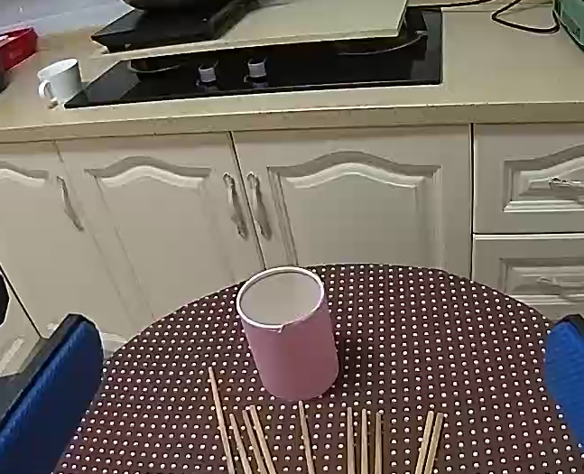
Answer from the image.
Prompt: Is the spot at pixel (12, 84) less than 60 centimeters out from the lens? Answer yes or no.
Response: no

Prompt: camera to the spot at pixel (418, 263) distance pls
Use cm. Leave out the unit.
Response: 101.1

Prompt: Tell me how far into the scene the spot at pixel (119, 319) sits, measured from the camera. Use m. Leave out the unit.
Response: 1.373

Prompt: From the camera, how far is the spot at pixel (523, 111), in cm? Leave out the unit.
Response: 76.8

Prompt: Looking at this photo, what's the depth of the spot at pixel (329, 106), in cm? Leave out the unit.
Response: 85.2

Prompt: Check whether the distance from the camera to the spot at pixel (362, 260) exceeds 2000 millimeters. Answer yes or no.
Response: no

